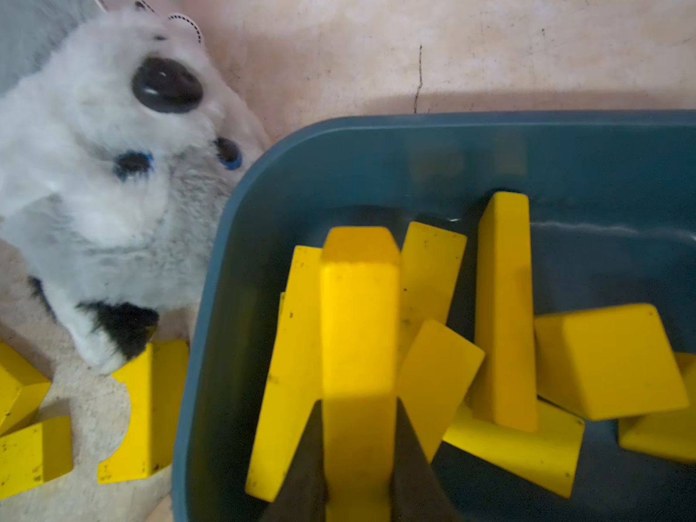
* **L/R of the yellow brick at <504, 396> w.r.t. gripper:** right
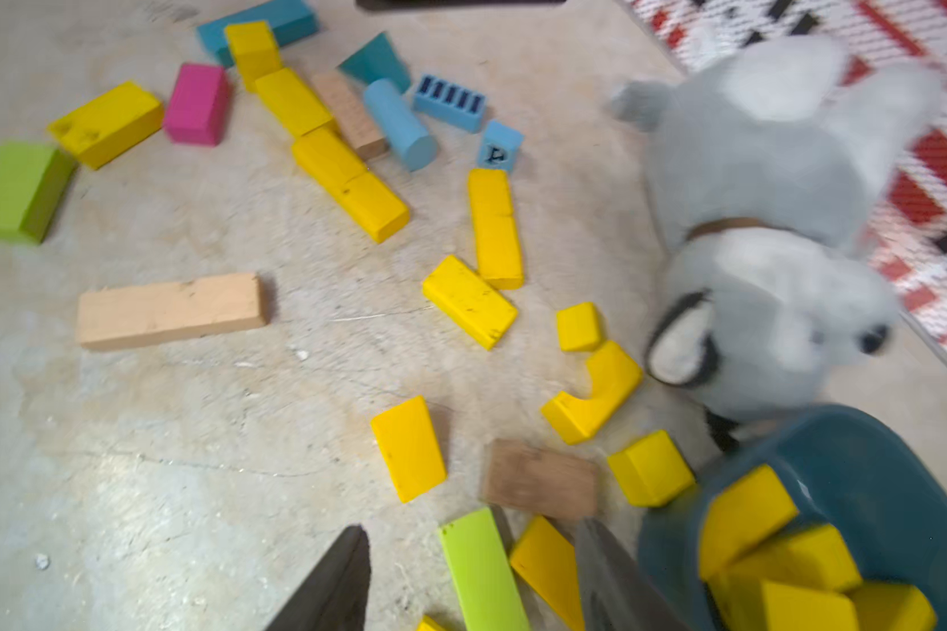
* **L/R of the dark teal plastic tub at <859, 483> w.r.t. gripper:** right
